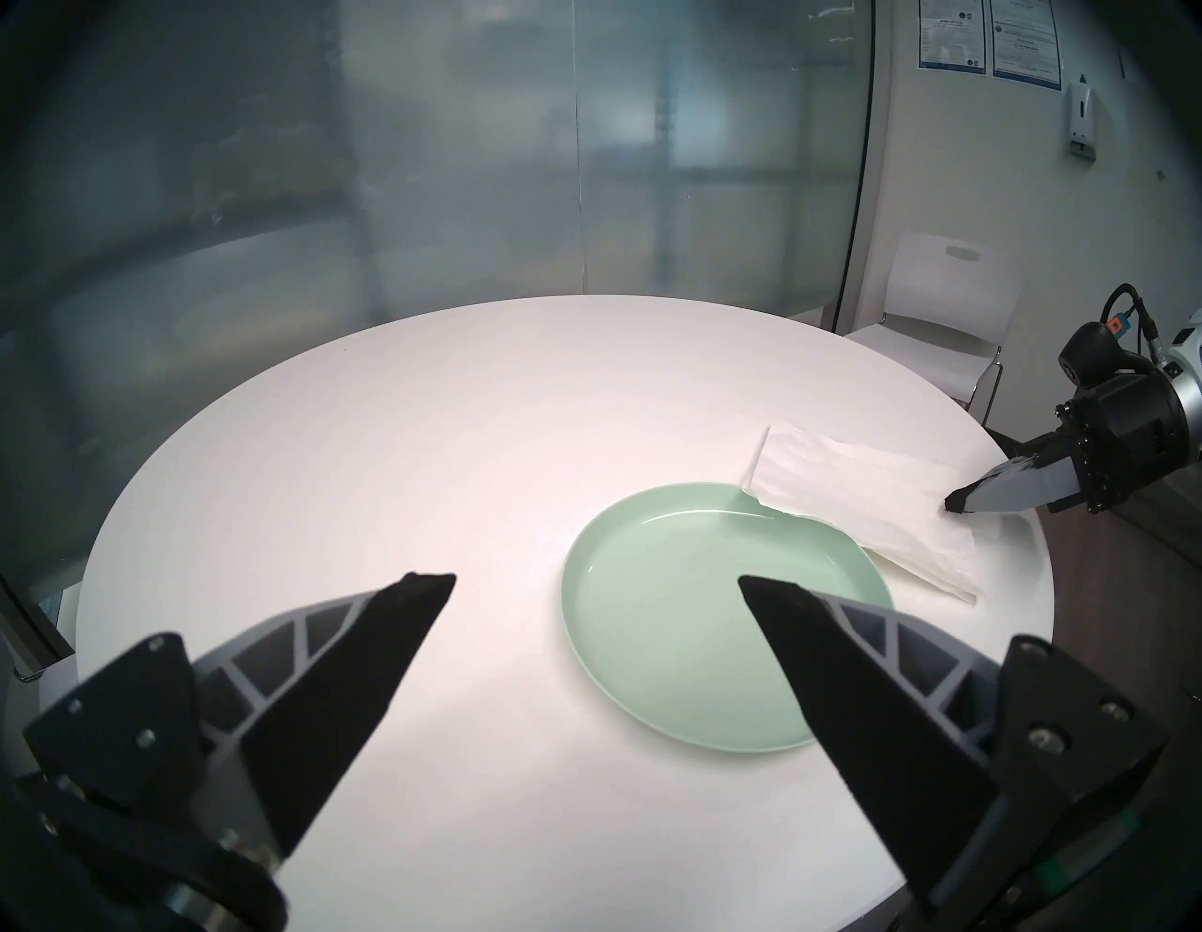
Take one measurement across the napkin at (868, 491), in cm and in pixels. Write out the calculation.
Physical size ≈ 18.7 cm
Endpoints: (763, 439), (974, 543)
Apparent size = √((974 − 763)² + (543 − 439)²) = 235 px
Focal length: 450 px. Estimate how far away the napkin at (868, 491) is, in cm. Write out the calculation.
Depth = focal length × physical size ÷ apparent size = 450 × 18.7 ÷ 235 = 35.8 cm
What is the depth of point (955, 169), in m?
1.456
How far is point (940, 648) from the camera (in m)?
0.067
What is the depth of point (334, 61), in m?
0.595
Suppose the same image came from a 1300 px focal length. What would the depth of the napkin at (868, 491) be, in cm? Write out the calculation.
Depth = focal length × physical size ÷ apparent size = 1300 × 18.7 ÷ 235 = 103.4 cm
